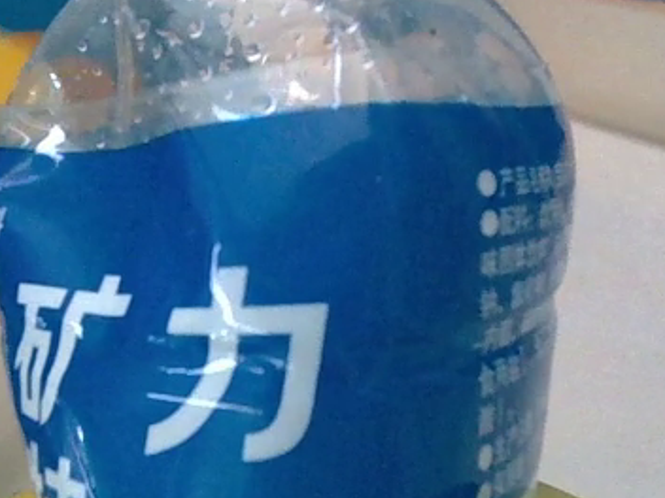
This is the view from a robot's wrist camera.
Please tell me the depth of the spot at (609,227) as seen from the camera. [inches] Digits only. 24.3
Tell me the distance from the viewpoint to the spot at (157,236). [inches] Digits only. 2.0
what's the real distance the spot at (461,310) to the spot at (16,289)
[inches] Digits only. 1.3
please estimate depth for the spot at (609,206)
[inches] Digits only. 25.0
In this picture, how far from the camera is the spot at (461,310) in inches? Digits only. 2.1
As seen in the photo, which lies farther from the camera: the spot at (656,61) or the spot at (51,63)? spot at (656,61)
